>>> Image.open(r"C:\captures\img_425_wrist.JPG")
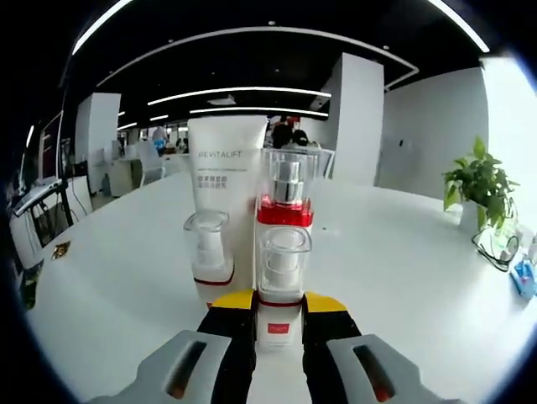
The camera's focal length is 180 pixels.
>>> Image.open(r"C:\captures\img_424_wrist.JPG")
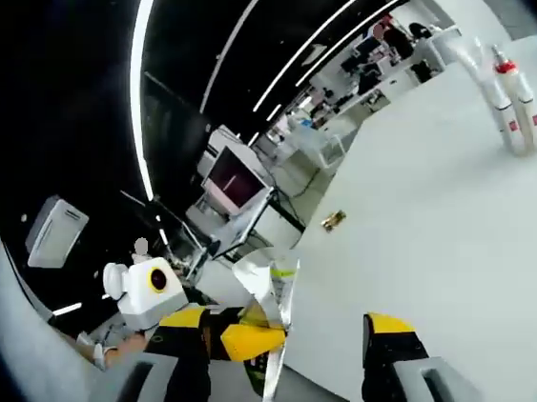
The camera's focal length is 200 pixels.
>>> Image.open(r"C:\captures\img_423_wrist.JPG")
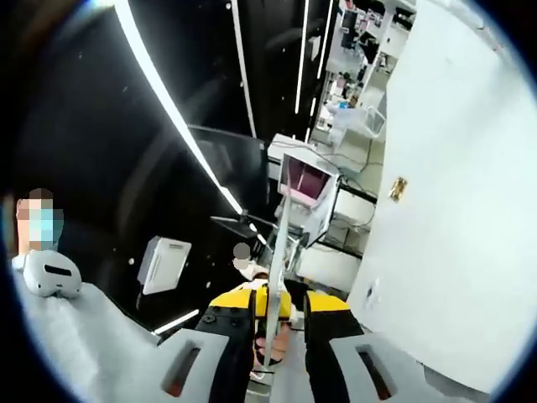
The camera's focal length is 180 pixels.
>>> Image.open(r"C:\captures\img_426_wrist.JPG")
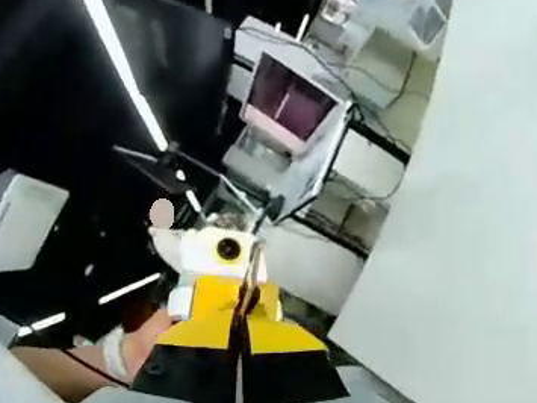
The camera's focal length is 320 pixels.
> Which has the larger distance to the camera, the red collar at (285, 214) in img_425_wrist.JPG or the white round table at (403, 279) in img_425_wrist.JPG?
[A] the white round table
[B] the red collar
A
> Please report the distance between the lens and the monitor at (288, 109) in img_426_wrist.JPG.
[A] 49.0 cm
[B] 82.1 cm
B
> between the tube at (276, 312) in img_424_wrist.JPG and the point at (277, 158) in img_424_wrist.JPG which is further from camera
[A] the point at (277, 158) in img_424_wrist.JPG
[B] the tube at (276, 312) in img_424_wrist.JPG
A
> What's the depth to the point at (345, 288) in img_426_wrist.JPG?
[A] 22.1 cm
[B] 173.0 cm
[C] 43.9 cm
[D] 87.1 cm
B
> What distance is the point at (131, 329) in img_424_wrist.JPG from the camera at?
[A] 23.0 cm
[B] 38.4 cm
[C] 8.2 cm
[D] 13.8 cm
D
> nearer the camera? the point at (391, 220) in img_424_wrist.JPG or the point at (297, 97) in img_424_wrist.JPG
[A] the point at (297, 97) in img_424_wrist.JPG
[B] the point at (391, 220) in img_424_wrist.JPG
B
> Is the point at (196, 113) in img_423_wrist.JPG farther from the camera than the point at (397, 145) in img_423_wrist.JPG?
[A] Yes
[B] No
A
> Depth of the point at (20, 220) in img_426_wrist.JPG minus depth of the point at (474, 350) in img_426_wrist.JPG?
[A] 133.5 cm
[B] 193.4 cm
B
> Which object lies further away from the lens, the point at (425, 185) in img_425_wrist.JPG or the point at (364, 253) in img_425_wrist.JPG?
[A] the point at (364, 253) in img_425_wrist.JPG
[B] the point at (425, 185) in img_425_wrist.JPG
B
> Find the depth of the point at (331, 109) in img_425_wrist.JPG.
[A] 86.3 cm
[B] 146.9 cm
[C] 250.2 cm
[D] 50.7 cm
C
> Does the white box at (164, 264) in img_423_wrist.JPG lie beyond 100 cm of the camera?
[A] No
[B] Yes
B
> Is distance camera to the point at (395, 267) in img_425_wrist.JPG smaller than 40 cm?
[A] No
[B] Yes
B
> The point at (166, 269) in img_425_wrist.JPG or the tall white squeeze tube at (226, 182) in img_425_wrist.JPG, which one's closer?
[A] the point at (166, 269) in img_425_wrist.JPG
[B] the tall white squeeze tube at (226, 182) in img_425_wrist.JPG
B
